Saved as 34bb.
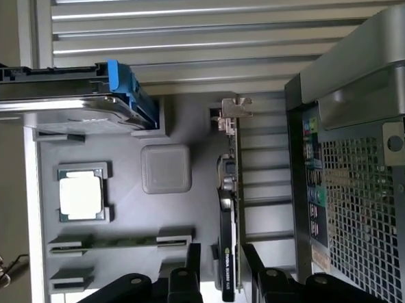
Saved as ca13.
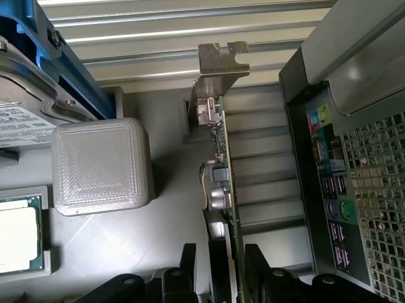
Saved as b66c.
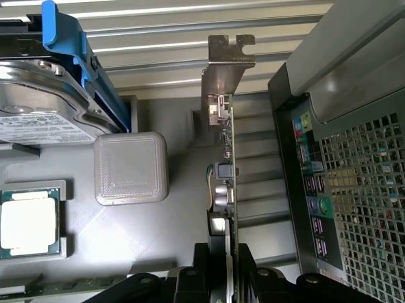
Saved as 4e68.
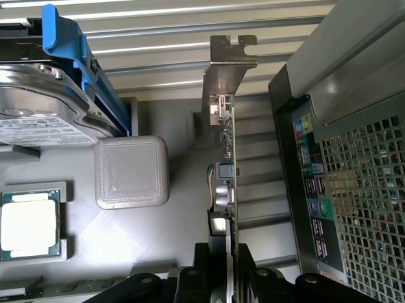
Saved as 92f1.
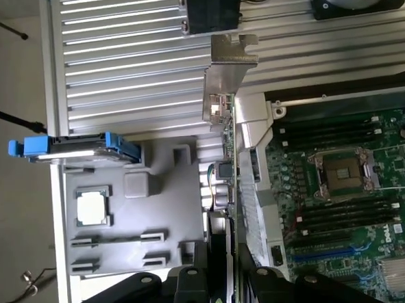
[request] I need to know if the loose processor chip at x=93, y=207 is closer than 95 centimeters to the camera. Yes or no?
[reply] Yes
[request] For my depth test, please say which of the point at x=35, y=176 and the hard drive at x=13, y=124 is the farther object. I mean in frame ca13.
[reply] The point at x=35, y=176
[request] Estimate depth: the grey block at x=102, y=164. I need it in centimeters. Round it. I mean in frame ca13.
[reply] 8 centimeters
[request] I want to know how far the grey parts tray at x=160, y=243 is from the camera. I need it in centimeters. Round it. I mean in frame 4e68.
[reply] 24 centimeters
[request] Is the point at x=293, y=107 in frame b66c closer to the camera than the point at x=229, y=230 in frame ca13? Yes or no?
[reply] No
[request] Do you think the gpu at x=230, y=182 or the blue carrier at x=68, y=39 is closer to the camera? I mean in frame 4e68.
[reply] The blue carrier
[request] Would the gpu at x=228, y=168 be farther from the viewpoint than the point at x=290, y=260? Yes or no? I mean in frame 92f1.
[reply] No
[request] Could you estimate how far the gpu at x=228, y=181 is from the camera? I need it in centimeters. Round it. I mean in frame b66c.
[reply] 13 centimeters
